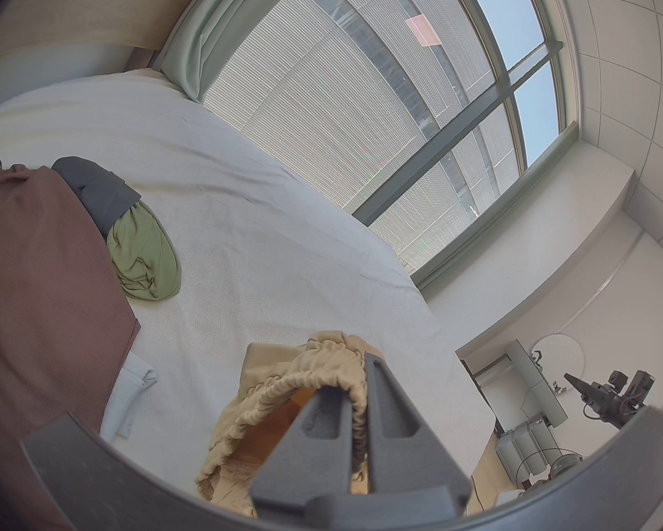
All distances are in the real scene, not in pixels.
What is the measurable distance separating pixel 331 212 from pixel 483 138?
145.5 cm

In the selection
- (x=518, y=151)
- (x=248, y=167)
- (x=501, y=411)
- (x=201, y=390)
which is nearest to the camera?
(x=201, y=390)

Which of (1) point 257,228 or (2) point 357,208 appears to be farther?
(2) point 357,208

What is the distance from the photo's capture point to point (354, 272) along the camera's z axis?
0.788m

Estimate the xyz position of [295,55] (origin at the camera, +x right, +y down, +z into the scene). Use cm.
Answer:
(-21.6, -104.8, 76.7)

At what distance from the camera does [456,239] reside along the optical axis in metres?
1.813

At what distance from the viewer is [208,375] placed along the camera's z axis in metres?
0.235

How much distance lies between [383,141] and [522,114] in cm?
147.4

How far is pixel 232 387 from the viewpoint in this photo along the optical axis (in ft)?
0.807

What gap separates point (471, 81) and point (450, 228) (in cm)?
133.6

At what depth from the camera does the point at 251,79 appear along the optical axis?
0.805 meters

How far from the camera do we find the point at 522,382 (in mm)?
1566

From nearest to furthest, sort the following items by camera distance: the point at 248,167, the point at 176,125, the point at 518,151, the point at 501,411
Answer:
1. the point at 176,125
2. the point at 248,167
3. the point at 518,151
4. the point at 501,411

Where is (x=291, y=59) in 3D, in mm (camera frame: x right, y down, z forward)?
(-236, -1031, 777)

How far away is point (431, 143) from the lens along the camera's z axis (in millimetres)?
1276

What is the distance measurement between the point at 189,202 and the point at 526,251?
93.75 inches

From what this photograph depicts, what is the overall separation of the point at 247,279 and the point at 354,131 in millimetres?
1192

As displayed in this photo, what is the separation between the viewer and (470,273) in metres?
1.823

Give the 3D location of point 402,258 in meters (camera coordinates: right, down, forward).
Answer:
(0.693, -0.063, 1.986)

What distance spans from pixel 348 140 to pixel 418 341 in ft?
3.926

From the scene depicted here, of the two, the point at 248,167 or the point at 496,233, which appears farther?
the point at 496,233

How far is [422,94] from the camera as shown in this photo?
103.9cm

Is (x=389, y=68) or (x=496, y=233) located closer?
(x=389, y=68)
